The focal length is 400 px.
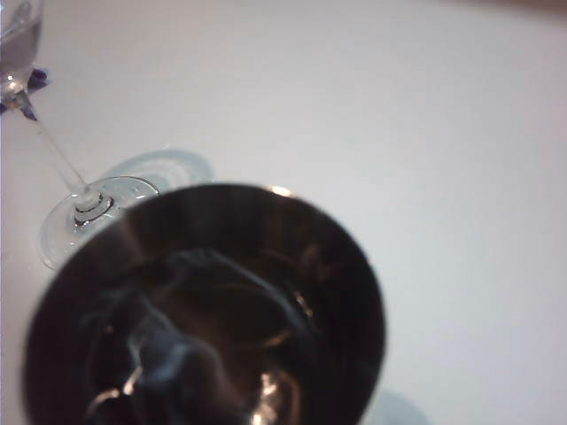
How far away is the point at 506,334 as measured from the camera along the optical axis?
0.173 metres

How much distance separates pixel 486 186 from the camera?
0.230 metres

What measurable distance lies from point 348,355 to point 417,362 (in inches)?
1.17

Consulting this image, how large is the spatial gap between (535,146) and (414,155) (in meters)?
0.071

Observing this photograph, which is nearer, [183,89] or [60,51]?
[183,89]

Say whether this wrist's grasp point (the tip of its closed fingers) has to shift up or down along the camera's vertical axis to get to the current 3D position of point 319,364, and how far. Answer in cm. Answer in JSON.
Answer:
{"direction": "down", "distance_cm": 2.4}

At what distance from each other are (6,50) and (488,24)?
0.359 m

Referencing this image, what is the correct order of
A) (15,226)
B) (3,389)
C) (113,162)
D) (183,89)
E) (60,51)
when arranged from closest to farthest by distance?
(3,389) < (15,226) < (113,162) < (183,89) < (60,51)

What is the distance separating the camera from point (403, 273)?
199 mm

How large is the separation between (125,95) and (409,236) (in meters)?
0.268

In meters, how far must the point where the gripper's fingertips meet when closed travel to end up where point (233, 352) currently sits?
0.064

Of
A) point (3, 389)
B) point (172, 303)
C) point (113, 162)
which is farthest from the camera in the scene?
point (113, 162)

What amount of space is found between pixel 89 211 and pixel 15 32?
0.107m

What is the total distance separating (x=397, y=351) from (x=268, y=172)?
5.32 inches

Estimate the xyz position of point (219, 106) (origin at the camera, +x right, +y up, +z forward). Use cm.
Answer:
(-5.4, 8.2, 31.7)

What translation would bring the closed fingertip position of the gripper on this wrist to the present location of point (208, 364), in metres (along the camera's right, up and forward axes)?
(-0.021, -0.021, 0.057)

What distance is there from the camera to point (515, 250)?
20.0cm

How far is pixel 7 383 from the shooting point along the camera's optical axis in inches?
7.28

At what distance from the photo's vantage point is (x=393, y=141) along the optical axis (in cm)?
26.5

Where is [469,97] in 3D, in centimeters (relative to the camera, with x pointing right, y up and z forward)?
(12.8, 8.0, 28.6)

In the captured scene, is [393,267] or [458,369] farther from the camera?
[393,267]

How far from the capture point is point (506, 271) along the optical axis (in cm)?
19.2

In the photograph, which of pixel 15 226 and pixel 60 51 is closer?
pixel 15 226

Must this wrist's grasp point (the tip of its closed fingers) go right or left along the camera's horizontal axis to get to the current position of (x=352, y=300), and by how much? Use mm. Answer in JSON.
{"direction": "right", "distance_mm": 38}

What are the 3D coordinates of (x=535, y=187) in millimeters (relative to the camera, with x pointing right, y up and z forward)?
(137, 13, 225)

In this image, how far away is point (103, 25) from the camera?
0.456 meters

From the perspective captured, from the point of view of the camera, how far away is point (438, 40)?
34.4 cm
